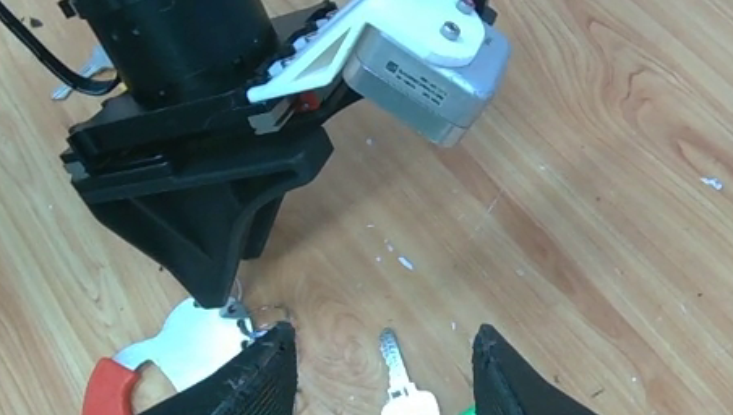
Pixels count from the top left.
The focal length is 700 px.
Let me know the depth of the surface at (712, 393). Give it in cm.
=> It's 28.7 cm away.
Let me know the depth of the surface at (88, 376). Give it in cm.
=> It's 33.2 cm away.
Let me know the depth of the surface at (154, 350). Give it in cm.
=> It's 32.8 cm away.
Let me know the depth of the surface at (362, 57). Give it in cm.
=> It's 21.5 cm away.
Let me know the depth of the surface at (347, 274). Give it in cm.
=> It's 33.5 cm away.
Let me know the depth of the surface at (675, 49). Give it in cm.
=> It's 36.4 cm away.
